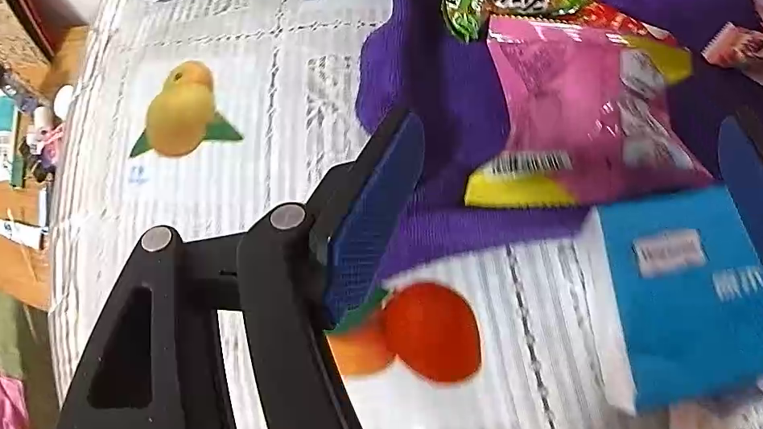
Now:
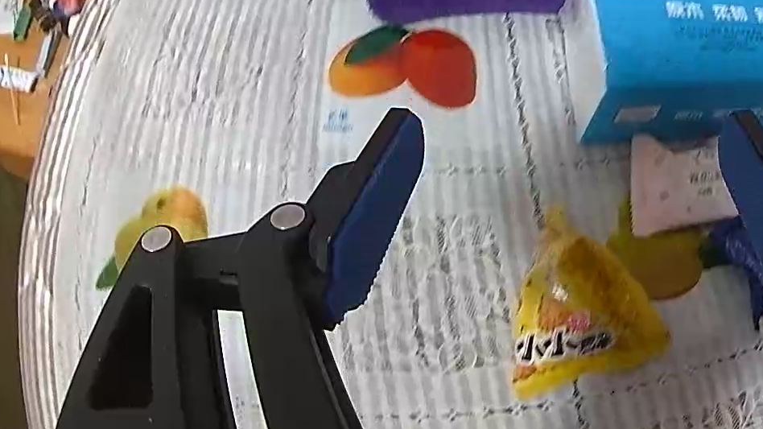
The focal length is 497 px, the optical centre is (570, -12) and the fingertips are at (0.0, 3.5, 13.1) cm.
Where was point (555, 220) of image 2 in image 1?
out of view
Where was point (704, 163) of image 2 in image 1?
[754, 419]
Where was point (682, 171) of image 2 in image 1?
out of view
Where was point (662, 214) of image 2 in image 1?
out of view
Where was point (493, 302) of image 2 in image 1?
out of view
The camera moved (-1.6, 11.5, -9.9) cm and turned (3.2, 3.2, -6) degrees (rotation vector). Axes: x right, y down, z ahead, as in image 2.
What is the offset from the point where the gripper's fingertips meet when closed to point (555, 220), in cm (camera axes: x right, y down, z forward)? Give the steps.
Same point in image 1: out of view, so can't triangulate
Depth by eye ~ 22.0 cm
Right of the camera ~ -0.7 cm
Down from the camera ~ 11.2 cm
Offset = (right, down, depth) - fingertips = (-0.7, 11.2, 22.0) - (0.0, 3.5, 13.1) = (-0.7, 7.7, 8.9) cm
Is that point where the fingertips would close? no
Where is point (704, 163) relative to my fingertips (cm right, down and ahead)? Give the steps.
Same point in image 1: (754, 419)
Lens distortion: too large to triangulate
Depth by eye ~ 23.7 cm
Right of the camera ~ 6.9 cm
Down from the camera ~ 9.0 cm
Offset = (right, down, depth) - fingertips = (6.9, 9.0, 23.7) - (0.0, 3.5, 13.1) = (6.9, 5.5, 10.6) cm
Is that point where the fingertips would close? no
